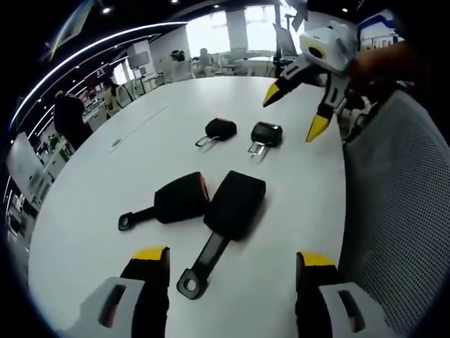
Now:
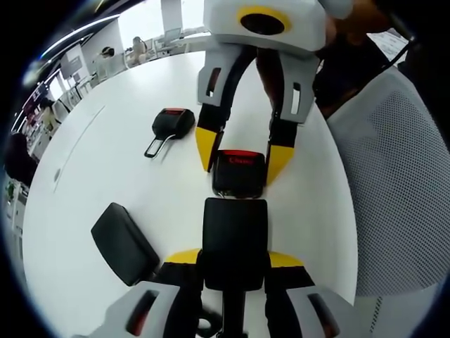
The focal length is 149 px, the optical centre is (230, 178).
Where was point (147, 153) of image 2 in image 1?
[197, 143]
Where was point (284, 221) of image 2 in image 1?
[277, 210]
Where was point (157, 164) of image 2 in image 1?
[201, 153]
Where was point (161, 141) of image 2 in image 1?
[209, 138]
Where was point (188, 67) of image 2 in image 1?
[244, 90]
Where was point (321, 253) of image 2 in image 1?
[302, 248]
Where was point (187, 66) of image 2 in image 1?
[243, 88]
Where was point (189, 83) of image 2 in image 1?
[241, 103]
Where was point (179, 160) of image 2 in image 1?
[218, 153]
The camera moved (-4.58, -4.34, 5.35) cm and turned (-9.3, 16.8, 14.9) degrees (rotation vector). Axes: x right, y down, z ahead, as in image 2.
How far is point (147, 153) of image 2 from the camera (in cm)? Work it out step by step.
In image 1: (197, 143)
Lens distortion: too large to triangulate
Estimated depth ≈ 18.1 cm
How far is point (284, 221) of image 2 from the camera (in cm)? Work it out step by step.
In image 1: (277, 210)
Lens distortion: small
Without the rotation = (277, 210) rotated by (9.3, -16.8, -14.9) degrees = (235, 178)
Shift in x = 235 − 284 = -49 px
Pixels from centre = 235 − 230 = 5 px
Depth = (focal length × move right − pixels from centre × move ahead) / shift = (149 × (-4.58) − 5 × 5.35) / (-49) = (-682.42 − 26.75) / (-49) = -709.17 / (-49) = 14.5 cm
